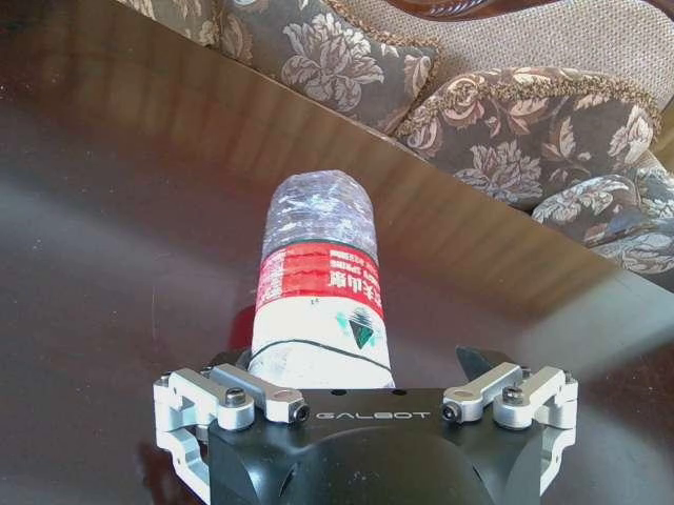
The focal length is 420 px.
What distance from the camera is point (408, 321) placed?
280 mm

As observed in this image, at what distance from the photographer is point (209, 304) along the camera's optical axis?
22.1 centimetres

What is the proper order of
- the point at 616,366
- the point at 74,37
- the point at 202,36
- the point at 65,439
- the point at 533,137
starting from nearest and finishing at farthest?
the point at 65,439 → the point at 74,37 → the point at 616,366 → the point at 202,36 → the point at 533,137

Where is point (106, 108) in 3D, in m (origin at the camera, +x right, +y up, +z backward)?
(-0.154, 0.099, -0.275)

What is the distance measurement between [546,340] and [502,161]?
1108 mm

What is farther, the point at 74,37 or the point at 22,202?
the point at 74,37

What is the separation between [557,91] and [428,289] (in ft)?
4.003

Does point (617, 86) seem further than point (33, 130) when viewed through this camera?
Yes

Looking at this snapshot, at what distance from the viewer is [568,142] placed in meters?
1.296

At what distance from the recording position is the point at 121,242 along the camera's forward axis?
0.721 ft

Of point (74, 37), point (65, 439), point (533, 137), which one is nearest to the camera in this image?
point (65, 439)

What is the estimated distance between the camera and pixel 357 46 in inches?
47.84

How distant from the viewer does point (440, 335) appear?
0.940 feet

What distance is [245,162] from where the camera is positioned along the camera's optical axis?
303mm

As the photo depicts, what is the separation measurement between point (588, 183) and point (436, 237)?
3.913 feet

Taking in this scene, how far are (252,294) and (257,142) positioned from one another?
0.463 feet

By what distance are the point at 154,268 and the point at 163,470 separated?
0.327ft

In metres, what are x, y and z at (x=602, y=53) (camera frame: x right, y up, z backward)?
(0.844, 0.655, -1.314)

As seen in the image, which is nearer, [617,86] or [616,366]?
[616,366]

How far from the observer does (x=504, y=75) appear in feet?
4.141

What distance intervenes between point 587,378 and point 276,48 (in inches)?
45.55

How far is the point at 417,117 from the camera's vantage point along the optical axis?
1.311 metres

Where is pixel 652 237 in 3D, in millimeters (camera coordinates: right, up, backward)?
(799, 53, -1048)
